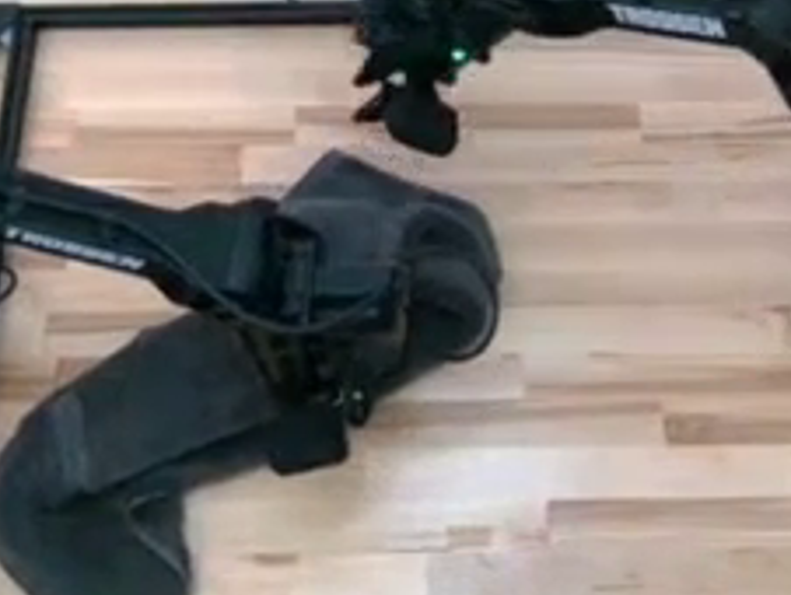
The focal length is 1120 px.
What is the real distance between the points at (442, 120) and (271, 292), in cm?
28.0
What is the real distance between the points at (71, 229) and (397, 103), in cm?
34.0
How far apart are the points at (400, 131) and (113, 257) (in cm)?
30.3
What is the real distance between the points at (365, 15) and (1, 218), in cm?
37.1
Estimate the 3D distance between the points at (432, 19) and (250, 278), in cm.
32.8
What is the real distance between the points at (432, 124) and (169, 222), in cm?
29.3
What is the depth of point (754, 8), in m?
0.76
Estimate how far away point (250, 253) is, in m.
0.74
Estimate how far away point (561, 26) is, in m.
0.86
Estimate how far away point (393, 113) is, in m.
0.95
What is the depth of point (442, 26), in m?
0.95
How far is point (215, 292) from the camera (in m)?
0.73
